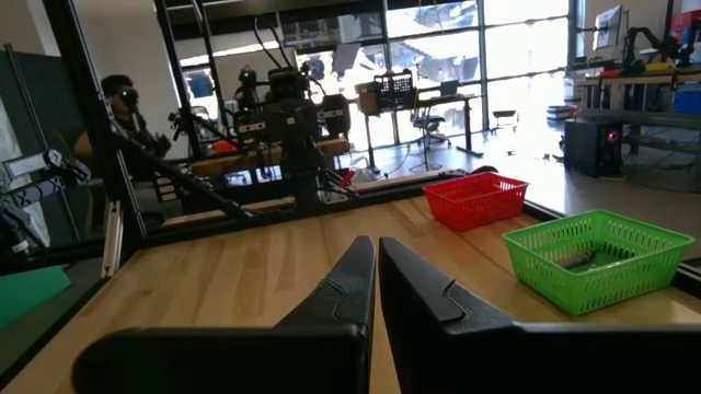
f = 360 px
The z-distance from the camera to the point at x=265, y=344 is 3.5 cm.
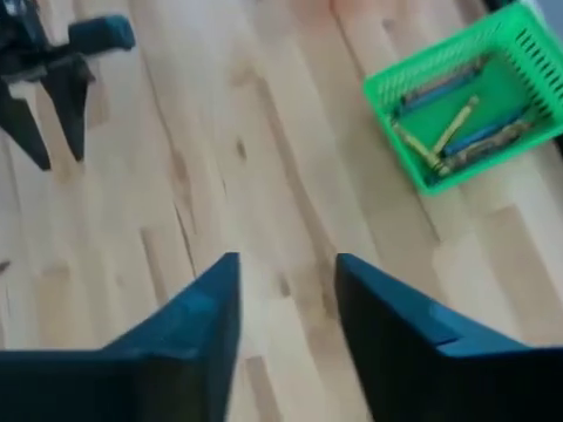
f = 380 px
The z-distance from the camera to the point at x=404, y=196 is 36.8 cm.
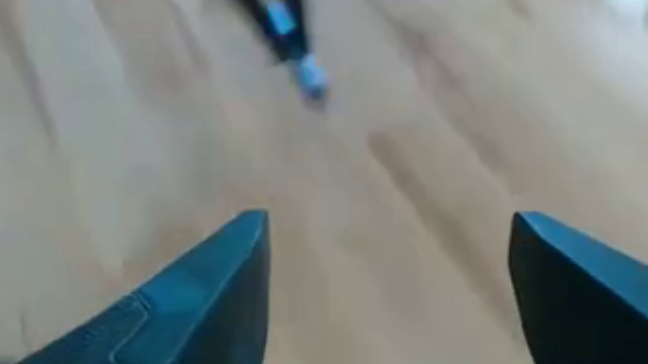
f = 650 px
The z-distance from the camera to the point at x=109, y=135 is 33.1 cm.
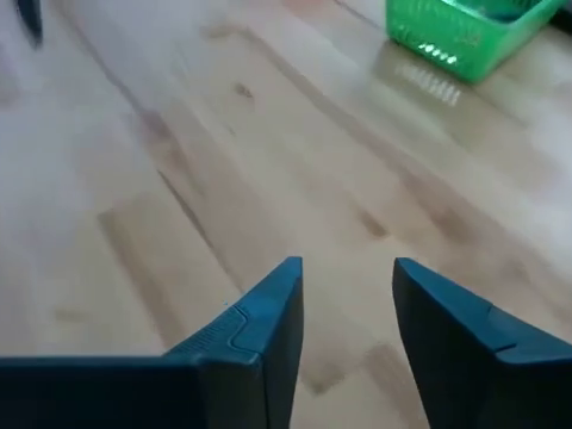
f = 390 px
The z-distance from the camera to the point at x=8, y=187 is 25.3 cm.
